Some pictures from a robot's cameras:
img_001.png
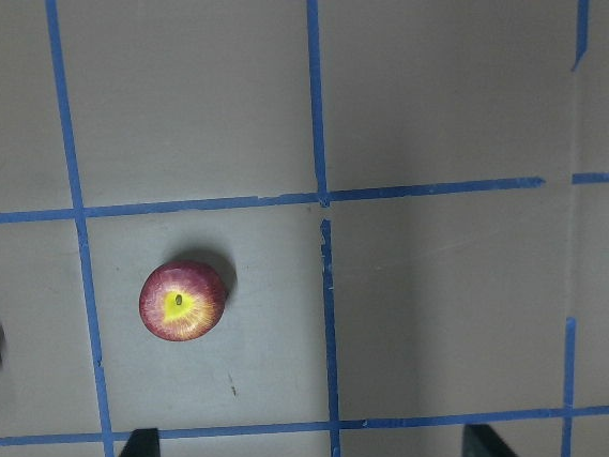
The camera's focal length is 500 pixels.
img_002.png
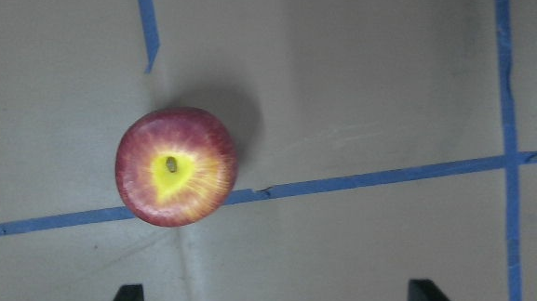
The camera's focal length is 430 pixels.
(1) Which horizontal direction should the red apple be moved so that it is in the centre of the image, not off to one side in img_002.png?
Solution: Right
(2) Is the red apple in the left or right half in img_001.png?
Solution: Left
